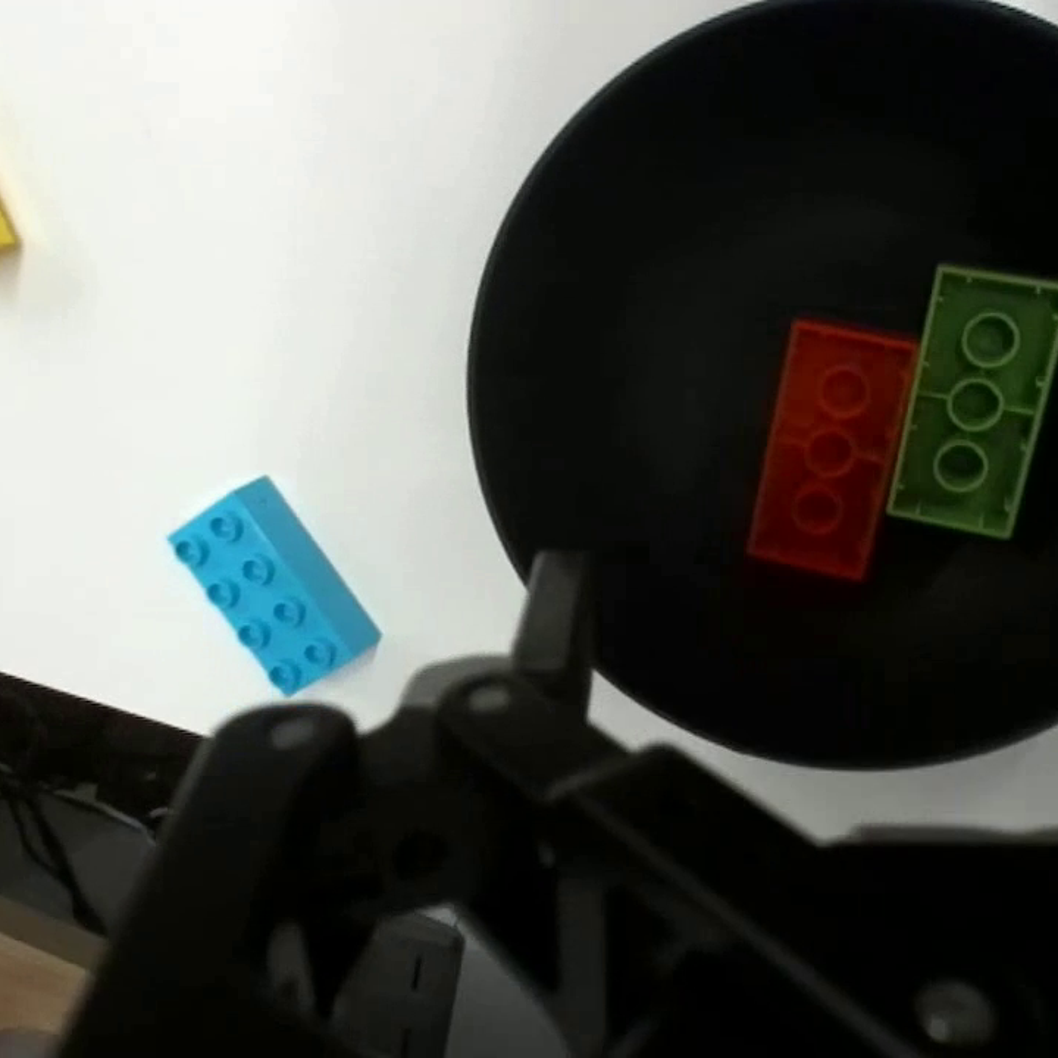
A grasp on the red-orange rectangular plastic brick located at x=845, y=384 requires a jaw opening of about thirty-two millimetres.
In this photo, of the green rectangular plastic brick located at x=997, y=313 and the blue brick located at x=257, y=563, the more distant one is the blue brick.
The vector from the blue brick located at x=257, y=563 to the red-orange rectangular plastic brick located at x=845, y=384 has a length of one hundred eighty-eight millimetres.
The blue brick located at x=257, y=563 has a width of thirty-five millimetres.
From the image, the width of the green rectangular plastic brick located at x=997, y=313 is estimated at thirty-one millimetres.
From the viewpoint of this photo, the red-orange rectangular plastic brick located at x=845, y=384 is two hundred seventy-two millimetres away.
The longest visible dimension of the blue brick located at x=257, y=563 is sixty-two millimetres.
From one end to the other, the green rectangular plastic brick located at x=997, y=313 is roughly sixty-three millimetres.
